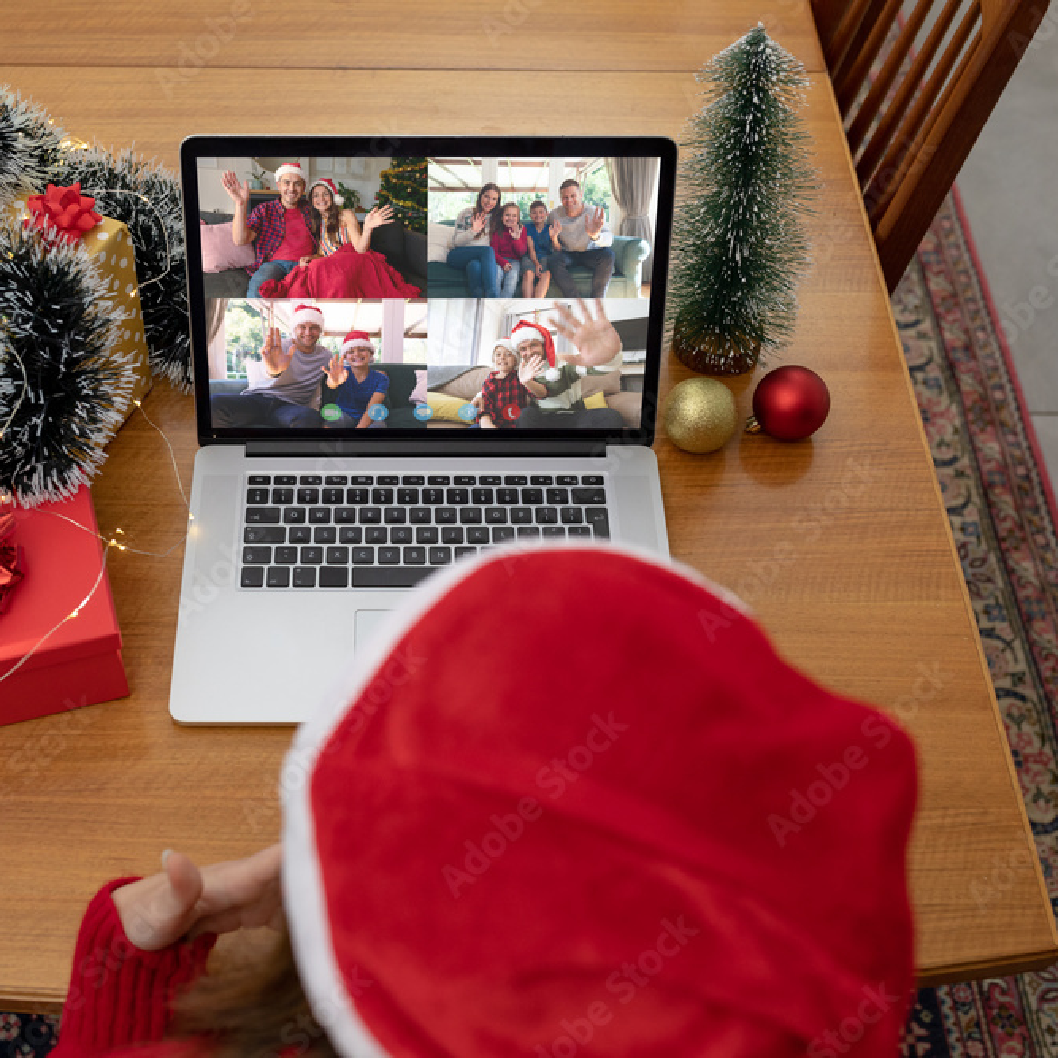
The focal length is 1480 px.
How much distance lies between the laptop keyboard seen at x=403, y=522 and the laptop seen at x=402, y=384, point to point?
10.4 centimetres

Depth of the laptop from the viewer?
110.9 centimetres

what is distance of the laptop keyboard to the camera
110.8 centimetres

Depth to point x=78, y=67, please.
139.1 centimetres

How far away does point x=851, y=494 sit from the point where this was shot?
116.0 centimetres

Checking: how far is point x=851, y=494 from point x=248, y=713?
50.1 centimetres

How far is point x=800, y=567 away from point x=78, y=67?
81.0 centimetres

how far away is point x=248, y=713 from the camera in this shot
103.8 centimetres

